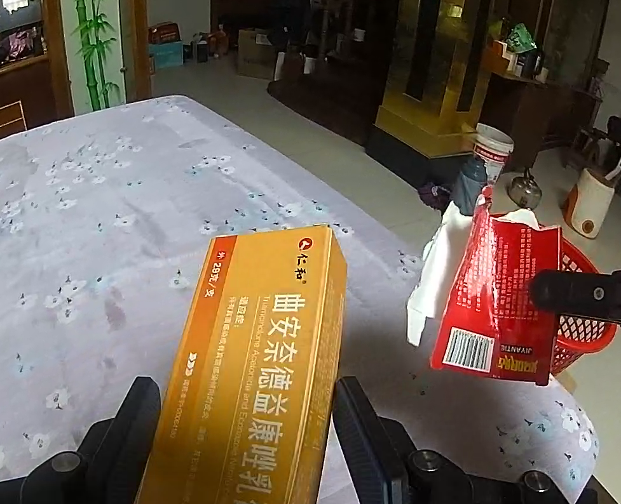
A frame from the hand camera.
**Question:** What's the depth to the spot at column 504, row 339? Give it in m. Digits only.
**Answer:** 0.174

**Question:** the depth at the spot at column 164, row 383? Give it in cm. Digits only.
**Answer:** 25.2

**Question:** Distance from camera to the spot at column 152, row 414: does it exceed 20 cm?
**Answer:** Nope

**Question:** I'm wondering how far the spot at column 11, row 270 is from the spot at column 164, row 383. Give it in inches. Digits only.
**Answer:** 8.7

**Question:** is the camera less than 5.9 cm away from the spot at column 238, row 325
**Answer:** Nope

